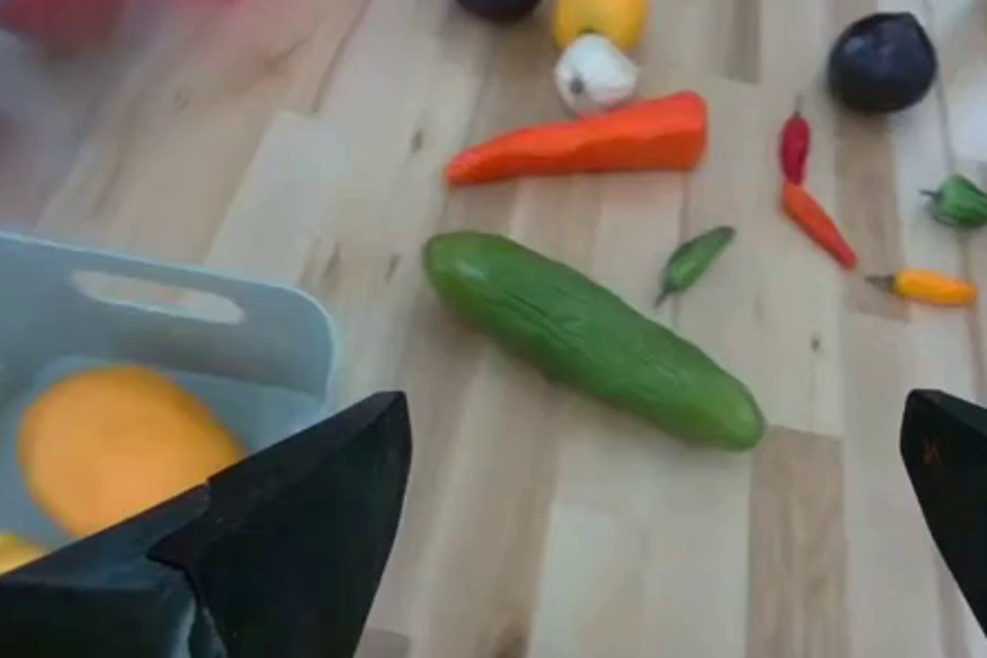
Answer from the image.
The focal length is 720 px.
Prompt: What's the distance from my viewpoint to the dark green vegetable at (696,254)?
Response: 36.8 centimetres

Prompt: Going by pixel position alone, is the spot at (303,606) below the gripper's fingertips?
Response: Yes

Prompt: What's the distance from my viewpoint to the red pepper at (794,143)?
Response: 42.4 centimetres

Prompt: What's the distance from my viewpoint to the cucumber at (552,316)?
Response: 30.5 centimetres

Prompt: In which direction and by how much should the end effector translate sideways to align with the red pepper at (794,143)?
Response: Right 10.8 centimetres

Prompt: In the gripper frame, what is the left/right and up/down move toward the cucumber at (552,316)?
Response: Left 2.7 centimetres / down 5.4 centimetres

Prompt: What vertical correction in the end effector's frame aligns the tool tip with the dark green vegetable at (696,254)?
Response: Down 4.7 centimetres

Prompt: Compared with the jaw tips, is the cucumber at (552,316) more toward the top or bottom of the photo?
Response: Top

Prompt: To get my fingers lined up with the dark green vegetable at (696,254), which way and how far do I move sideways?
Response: Right 4.3 centimetres

